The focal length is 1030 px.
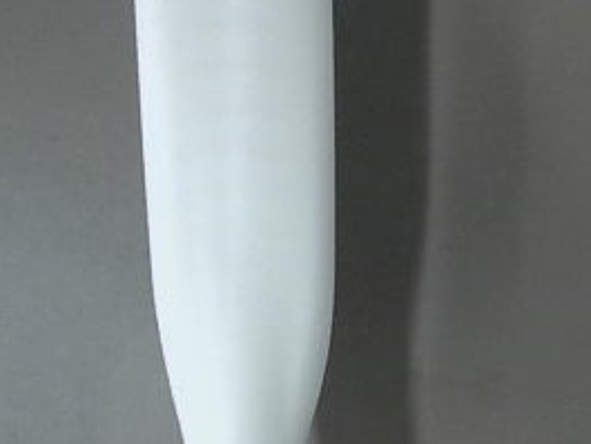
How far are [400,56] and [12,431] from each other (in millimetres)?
140

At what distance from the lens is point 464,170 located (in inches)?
10.10

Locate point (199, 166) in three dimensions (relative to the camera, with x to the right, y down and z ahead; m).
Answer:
(-0.019, -0.011, 0.205)

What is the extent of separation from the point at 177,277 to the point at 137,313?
0.211ft

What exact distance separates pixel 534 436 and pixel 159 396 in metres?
0.098

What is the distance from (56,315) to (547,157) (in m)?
0.131

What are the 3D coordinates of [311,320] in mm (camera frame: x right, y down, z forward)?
(3, 20, 211)

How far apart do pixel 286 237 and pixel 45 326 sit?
91 mm

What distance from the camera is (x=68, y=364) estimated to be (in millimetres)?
271

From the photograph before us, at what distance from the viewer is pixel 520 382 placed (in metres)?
0.261

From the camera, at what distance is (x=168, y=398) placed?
26.9cm

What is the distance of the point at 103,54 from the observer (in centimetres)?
26.2

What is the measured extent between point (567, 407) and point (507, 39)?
0.311ft

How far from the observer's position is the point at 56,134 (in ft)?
0.868

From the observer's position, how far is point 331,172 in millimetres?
214

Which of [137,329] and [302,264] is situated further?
[137,329]

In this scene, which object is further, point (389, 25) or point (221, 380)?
point (389, 25)

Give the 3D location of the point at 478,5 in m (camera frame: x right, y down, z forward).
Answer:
(0.045, -0.053, 0.252)

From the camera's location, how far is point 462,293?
260 mm

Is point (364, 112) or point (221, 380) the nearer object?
point (221, 380)

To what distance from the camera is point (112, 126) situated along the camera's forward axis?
0.263 metres
